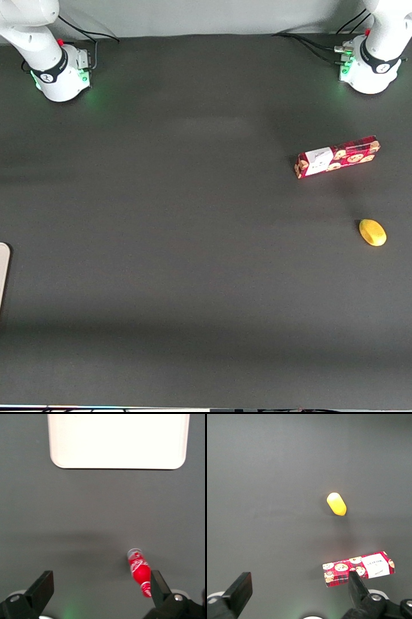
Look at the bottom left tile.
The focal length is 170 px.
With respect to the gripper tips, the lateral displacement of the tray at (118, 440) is 2.9 cm to the right.
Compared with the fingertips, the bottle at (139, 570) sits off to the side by 8.3 cm to the right.
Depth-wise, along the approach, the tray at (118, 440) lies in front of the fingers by 32.6 cm.
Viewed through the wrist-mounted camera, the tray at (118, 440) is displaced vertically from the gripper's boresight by 22.3 cm up.
